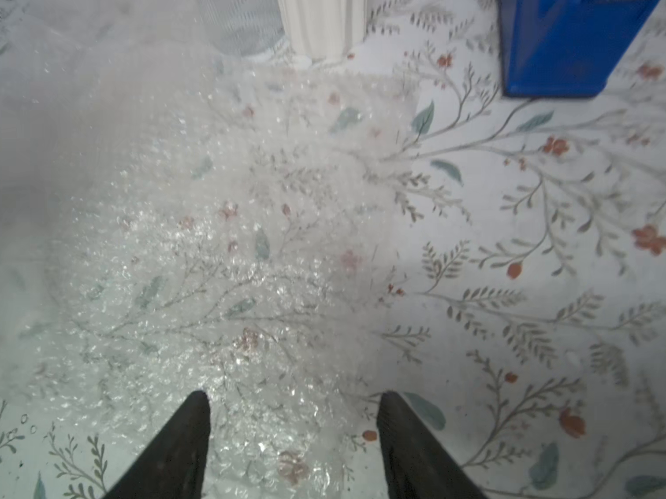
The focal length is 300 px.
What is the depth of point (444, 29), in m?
0.264
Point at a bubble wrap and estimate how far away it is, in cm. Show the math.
Location: (137, 216)
Endpoints: (92, 428), (158, 43)
Size in the image = √((158 - 92)² + (428 - 43)²) = 391 px
Physical size ≈ 35.4 cm
Depth = focal length · physical size / size in the image = 300 · 35.4 / 391 = 27.2 cm
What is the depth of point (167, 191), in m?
0.263
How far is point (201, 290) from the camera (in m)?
0.225
